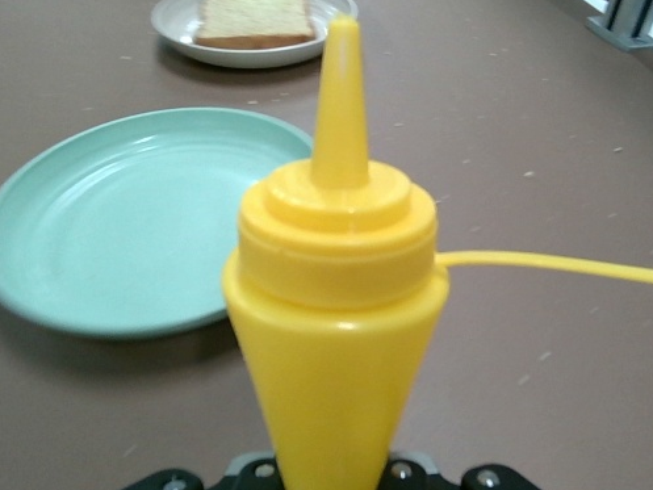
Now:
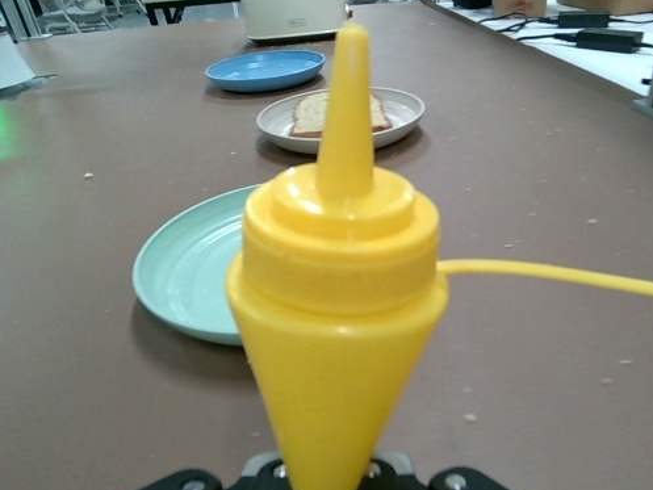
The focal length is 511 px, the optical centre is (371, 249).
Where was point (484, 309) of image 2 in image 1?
hidden
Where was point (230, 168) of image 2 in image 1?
[120, 80]
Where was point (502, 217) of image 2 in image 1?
[433, 164]
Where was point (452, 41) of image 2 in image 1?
out of view
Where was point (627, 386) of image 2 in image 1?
[546, 388]
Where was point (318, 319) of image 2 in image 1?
moved
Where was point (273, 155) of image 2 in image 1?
[176, 64]
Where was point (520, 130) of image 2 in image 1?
[463, 48]
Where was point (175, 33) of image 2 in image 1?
out of view
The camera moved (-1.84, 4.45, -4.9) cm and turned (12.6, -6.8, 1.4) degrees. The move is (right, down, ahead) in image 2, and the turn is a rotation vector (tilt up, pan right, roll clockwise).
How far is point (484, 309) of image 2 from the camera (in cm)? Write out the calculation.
Match in image 1: hidden, so can't triangulate
Depth ≈ 32.2 cm
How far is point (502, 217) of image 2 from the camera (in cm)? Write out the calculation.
Match in image 1: (433, 164)
Lens distortion: small
Without the rotation = (433, 164) rotated by (-12.6, 6.8, -1.4) degrees = (494, 274)
Disparity in y = 274 - 217 = 57 px
Pixels from centre = 274 - 249 = 25 px
Depth = (focal length * move down - pixels from centre * move ahead) / disparity = (511 * 4.45 - 25 * (-4.9)) / 57 = (2273.95 - (-122.5)) / 57 = 2396.45 / 57 = 42.0 cm
